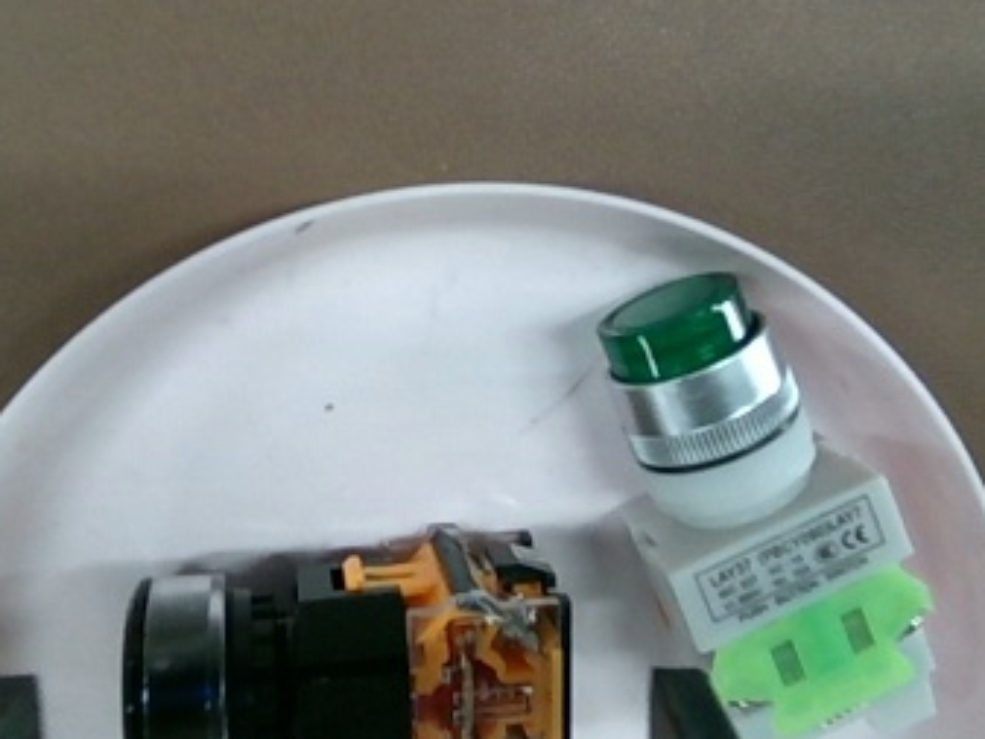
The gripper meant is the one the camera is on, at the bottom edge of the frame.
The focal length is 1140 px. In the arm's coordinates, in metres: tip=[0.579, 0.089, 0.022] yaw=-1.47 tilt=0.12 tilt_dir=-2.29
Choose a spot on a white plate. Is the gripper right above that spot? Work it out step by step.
White plate: at (363, 369)
Where the gripper would land: (350, 697)
Gap right in the image ~ 0.004 m
Gap up in the image ~ 0.042 m
Image right, in the arm's axes = (cos(yaw), sin(yaw)) = (cos(-1.47), sin(-1.47)) = (0.101, -0.995)
Image up, in the arm's axes = (-sin(yaw), cos(yaw)) = (0.995, 0.101)
Move = gap right * image right + gap up * image up = 0.004 * (0.101, -0.995) + 0.042 * (0.995, 0.101) = (0.042, 0.000) m
Goal = tip + move = (0.579, 0.089) + (0.042, 0.000) = (0.621, 0.089) m
Length of the move = sqrt(0.042**2 + 0.000**2) = 0.042 m
Lined up (within 0.02 m)? 0.042 >= 0.02, so no
